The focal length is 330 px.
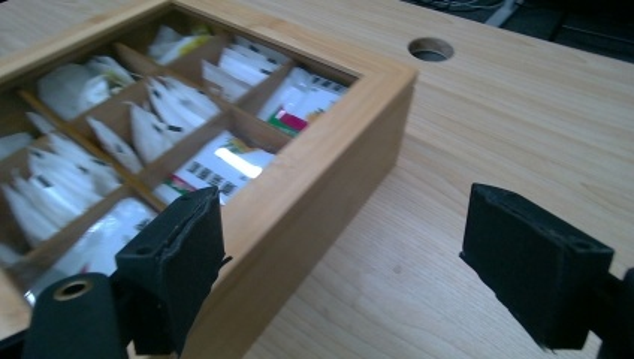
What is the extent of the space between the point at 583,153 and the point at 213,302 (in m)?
0.299

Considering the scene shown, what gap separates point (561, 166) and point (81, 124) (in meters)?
0.340

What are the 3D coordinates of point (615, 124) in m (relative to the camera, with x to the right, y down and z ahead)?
(0.260, -0.047, 0.281)

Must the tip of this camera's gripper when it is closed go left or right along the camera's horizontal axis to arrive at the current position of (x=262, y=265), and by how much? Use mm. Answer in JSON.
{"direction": "left", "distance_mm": 33}

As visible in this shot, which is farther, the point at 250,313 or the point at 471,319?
the point at 471,319

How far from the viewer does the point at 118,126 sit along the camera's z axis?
0.206 meters

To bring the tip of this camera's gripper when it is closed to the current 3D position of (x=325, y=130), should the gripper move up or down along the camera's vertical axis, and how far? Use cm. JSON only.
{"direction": "up", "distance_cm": 3.1}

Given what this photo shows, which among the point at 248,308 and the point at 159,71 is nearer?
the point at 248,308

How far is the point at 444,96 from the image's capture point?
30.9 centimetres

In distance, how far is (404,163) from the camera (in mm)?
260

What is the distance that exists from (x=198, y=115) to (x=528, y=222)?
6.86 inches

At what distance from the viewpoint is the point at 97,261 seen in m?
0.145

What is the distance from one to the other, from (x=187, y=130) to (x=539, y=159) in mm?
263

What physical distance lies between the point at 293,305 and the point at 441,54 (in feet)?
1.023

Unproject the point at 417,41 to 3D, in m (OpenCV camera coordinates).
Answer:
(0.117, -0.160, 0.374)

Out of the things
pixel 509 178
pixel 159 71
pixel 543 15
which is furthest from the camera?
pixel 543 15

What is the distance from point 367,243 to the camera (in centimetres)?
21.9

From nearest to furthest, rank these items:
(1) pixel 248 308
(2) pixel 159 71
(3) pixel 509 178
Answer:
(1) pixel 248 308 → (2) pixel 159 71 → (3) pixel 509 178

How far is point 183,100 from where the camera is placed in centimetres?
19.7

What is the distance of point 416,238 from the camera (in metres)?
0.220

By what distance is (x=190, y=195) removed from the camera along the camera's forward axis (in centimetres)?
8.7

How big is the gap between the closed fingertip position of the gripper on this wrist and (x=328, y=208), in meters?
0.069

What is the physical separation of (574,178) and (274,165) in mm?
237

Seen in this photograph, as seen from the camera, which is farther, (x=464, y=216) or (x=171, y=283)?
(x=464, y=216)

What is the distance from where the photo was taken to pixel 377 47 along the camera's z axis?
365mm

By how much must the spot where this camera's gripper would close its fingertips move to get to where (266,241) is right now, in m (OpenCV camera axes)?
(-0.029, 0.019, 0.022)

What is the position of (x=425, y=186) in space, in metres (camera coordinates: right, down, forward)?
(0.082, 0.005, 0.246)
